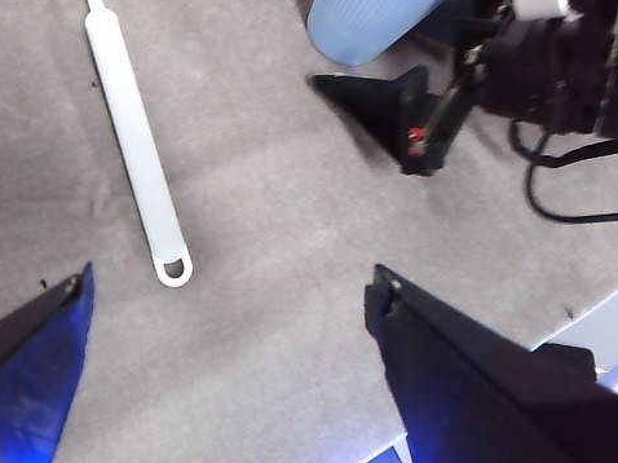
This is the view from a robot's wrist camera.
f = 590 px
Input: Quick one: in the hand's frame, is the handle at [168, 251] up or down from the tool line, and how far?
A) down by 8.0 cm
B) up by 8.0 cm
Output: A
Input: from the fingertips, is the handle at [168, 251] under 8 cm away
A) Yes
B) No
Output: B
